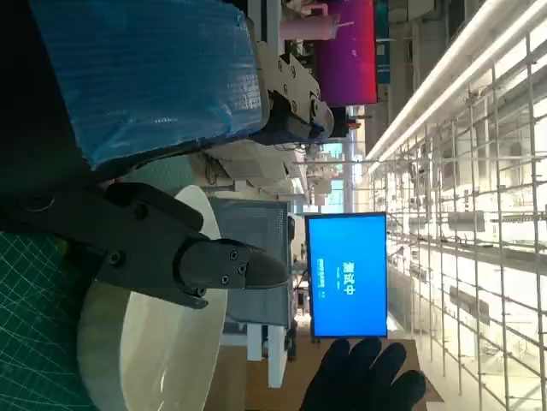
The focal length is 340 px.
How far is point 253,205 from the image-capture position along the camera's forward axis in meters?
1.27

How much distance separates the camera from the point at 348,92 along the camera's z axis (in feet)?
5.96

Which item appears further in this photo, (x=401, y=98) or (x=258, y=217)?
(x=401, y=98)

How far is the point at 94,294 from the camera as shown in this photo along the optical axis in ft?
0.79

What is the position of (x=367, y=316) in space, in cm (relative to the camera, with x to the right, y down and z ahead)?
(42.7, 48.9, 150.5)

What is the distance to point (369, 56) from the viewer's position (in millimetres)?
1754

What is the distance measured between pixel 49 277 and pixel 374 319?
1489mm

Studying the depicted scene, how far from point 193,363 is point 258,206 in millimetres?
885

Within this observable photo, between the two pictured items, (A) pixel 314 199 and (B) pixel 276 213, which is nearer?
(B) pixel 276 213

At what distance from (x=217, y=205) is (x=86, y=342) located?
105.5cm

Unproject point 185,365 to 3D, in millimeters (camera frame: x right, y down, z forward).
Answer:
(-104, 189, 400)

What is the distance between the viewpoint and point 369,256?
1.49 meters

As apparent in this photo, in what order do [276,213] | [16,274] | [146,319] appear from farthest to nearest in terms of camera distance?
1. [276,213]
2. [146,319]
3. [16,274]

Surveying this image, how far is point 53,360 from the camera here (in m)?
0.22

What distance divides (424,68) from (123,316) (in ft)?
17.03

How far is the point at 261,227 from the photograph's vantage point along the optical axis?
1.26 m

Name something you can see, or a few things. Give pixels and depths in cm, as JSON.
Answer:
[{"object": "blue screen", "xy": [345, 273], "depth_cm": 150.6}]

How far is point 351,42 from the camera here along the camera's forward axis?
173.6cm
